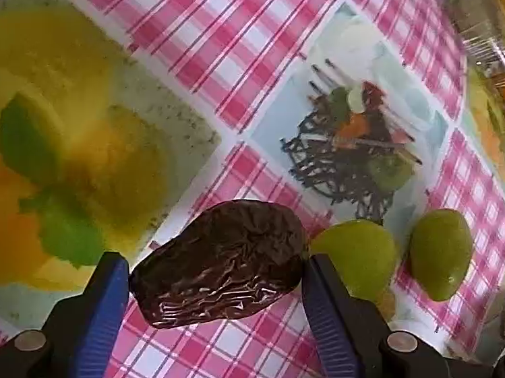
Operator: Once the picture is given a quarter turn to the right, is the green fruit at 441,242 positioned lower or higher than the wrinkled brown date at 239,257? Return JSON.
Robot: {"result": "lower"}
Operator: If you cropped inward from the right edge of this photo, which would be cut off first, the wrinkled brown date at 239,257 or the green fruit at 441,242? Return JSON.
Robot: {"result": "the green fruit"}
